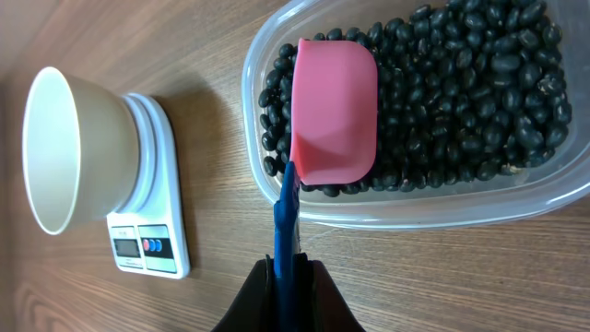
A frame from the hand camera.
how wide the pink scoop is? Report lengths in cm. Format: JSON
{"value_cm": 3.9}
Judging from the image, how far is the tub at (416,212) from the pink scoop at (334,110)? Report lengths in cm. Format: JSON
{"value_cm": 5.6}
What length does the pink scoop have? Report lengths in cm. Format: JSON
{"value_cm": 6.6}
Find the depth of the black beans. Report lengths in cm. Format: JSON
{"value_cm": 15.3}
